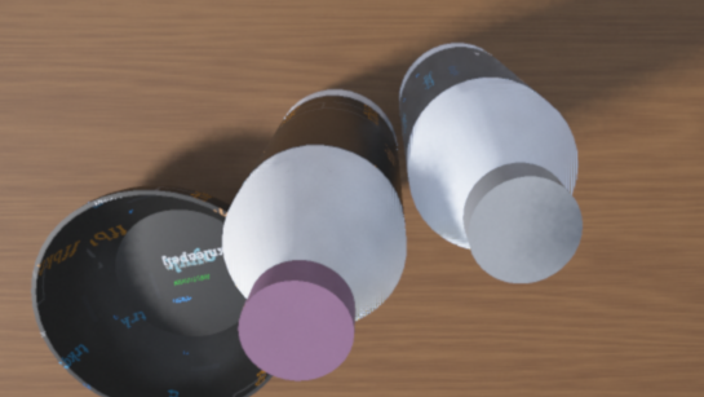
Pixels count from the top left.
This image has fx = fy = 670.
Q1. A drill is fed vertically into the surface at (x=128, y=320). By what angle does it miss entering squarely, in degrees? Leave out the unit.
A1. 43

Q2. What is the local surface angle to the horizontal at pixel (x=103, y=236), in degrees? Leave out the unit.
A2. 47

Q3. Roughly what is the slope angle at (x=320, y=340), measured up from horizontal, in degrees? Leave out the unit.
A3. 0

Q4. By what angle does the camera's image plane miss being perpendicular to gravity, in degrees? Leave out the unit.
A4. 19

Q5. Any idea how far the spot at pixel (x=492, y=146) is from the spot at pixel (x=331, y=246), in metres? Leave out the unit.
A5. 0.055

